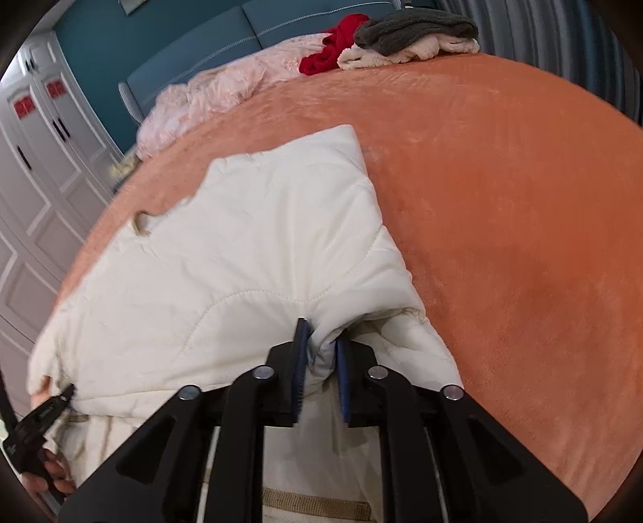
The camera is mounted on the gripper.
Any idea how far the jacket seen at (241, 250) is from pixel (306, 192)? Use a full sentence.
The jacket seen at (241, 250) and pixel (306, 192) are 61 millimeters apart.
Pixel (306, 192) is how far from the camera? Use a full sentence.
Pixel (306, 192) sits 159 millimeters from the camera.
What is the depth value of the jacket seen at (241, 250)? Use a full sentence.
In this image, the depth of the jacket seen at (241, 250) is roughly 168 millimeters.
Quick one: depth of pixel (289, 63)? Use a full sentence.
Seen from the camera, pixel (289, 63) lies at a depth of 826 millimeters.
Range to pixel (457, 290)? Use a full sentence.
Pixel (457, 290) is at a depth of 119 millimeters.
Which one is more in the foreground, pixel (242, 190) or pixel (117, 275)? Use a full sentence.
The nearer to the camera, of pixel (242, 190) and pixel (117, 275), is pixel (242, 190).
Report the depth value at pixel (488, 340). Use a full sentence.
Seen from the camera, pixel (488, 340) lies at a depth of 96 millimeters.
